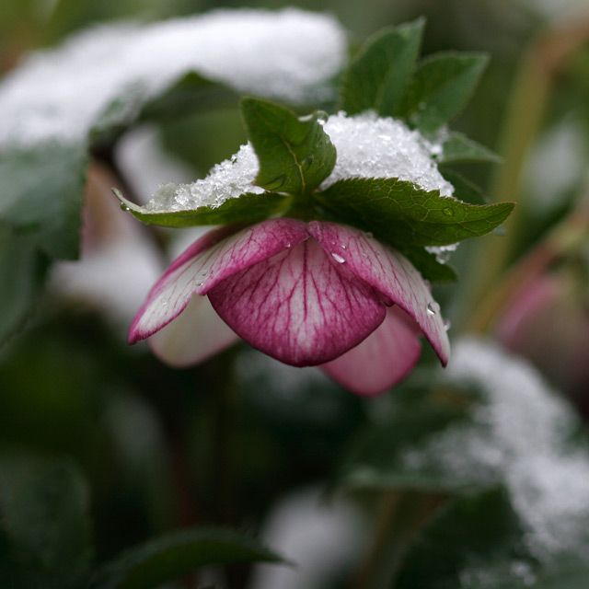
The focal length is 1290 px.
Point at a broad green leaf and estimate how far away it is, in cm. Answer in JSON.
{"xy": [409, 213], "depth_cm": 22.7}
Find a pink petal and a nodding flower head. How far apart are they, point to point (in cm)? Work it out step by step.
Pink petal: at (212, 269), depth ≈ 21.9 cm
Nodding flower head: at (294, 301), depth ≈ 21.6 cm
Gap in the image plane ≈ 1.5 cm
Depth gap = 21.9 − 21.6 = 0.3 cm
Total distance = √(gap in the image plane² + depth gap²) = √(1.5² + 0.3²) = 1.5 cm
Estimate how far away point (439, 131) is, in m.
0.253
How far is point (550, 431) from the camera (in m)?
0.319
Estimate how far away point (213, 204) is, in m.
0.221
